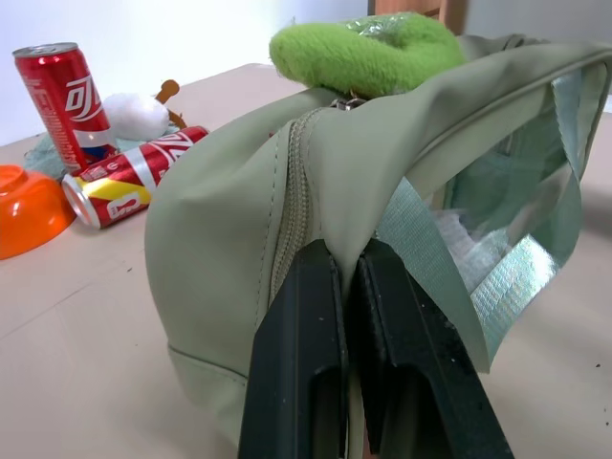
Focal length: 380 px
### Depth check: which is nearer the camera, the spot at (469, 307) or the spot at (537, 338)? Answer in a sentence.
Of the spot at (469, 307) and the spot at (537, 338), nearest the camera position is the spot at (469, 307).

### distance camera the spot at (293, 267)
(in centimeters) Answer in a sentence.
The estimated depth of the spot at (293, 267) from the camera is 7.7 centimetres.

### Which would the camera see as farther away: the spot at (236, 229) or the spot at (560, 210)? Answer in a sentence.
Ranking the spot at (236, 229) and the spot at (560, 210) by depth, the farther comes out as the spot at (560, 210).

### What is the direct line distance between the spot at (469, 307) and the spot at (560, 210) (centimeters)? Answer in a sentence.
The distance separating the spot at (469, 307) and the spot at (560, 210) is roughly 12.1 centimetres.

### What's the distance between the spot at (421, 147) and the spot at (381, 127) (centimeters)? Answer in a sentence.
The spot at (381, 127) lies at a distance from the spot at (421, 147) of about 2.3 centimetres.

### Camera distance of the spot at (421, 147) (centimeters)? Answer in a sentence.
Seen from the camera, the spot at (421, 147) lies at a depth of 11.7 centimetres.

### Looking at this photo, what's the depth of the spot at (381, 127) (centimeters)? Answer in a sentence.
From the lens, the spot at (381, 127) is about 10.0 centimetres away.

